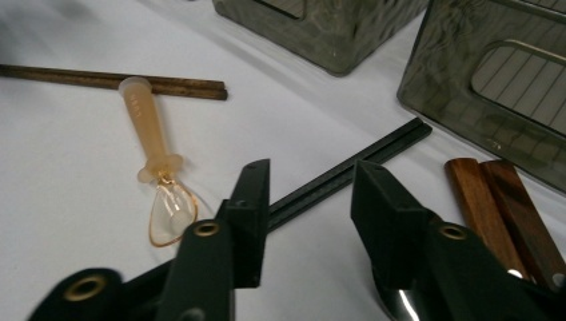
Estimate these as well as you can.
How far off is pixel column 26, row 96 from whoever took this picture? 22.4 cm.
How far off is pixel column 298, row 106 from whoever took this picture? 19.4 cm.
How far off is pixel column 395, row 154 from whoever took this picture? 16.6 cm.
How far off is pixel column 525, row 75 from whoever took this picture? 19.0 cm.
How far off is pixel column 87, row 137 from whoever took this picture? 19.5 cm.
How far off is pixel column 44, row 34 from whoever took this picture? 27.0 cm.
